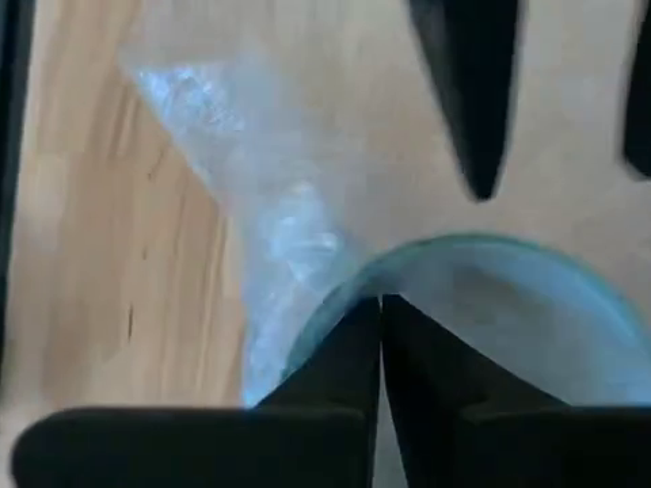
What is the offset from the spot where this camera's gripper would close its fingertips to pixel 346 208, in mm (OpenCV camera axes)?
(-6, -35, 85)

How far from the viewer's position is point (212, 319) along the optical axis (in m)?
0.192

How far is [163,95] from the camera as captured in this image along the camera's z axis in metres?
0.199

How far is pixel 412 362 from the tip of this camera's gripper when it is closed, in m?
0.034

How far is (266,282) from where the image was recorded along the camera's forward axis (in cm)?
19.2

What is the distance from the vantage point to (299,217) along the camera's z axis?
0.636 ft

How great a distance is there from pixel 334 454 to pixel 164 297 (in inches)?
6.84

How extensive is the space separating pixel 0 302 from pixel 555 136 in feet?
0.833

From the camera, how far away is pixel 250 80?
0.650 ft

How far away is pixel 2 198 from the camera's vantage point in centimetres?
19.8

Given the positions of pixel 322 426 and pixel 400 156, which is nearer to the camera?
pixel 322 426

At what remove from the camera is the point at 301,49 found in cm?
19.8

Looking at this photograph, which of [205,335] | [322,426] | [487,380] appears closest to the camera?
[322,426]

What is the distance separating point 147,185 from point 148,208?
0.010m

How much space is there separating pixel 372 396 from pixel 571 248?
16.3 cm

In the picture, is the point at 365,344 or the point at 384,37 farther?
the point at 384,37

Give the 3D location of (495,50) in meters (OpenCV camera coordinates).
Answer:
(0.028, -0.032, 0.071)

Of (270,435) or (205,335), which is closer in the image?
(270,435)

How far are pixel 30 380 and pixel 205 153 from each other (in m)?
0.123

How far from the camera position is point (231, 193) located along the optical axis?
0.641 feet

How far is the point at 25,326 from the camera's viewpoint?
195 mm

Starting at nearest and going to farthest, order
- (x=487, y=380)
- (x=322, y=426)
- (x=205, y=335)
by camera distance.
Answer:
(x=322, y=426) < (x=487, y=380) < (x=205, y=335)

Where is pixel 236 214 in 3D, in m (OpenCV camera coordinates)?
(-0.039, -0.013, 0.195)

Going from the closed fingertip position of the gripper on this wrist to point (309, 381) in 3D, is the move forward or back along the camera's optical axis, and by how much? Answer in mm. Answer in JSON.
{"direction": "back", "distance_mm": 45}

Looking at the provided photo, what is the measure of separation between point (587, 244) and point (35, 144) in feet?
0.814

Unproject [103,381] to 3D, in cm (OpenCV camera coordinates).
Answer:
(-9.5, 5.9, 19.2)

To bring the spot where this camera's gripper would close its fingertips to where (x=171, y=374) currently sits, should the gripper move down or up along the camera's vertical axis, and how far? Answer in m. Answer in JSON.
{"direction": "down", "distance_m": 0.037}
